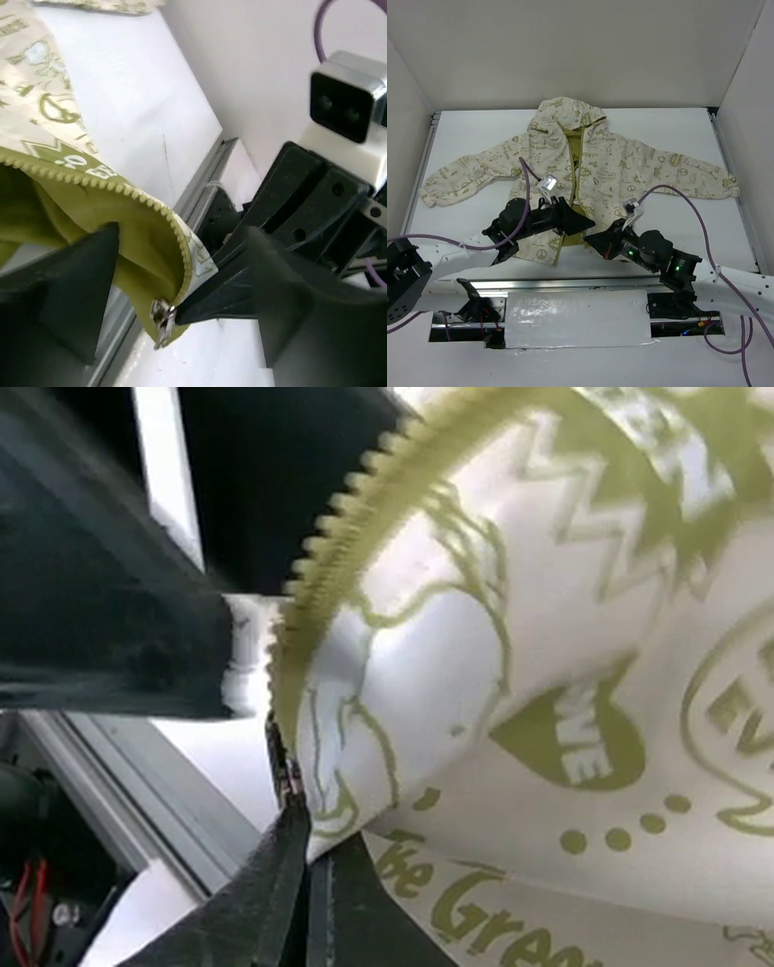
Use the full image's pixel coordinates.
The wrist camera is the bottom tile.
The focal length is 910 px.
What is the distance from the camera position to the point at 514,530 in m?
0.115

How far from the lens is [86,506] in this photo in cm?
10.0

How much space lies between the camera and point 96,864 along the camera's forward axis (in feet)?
1.452

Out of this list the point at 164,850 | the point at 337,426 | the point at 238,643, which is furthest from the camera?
the point at 164,850

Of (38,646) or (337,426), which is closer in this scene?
(38,646)

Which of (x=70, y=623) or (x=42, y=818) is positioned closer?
(x=70, y=623)

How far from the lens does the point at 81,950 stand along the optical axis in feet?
1.391

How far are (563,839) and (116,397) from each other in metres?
0.122

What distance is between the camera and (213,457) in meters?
0.179

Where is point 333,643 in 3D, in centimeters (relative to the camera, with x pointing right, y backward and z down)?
(-0.7, -12.0, -0.4)

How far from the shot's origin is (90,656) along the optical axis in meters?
0.105

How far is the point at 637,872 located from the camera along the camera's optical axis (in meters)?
0.154

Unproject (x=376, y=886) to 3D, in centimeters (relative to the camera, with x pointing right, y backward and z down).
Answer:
(-0.1, -10.7, 2.5)

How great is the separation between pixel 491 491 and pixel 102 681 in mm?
53

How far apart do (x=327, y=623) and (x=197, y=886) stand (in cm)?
29.5

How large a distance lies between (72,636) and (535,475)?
0.060m

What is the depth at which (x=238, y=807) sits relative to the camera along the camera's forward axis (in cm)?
39.2
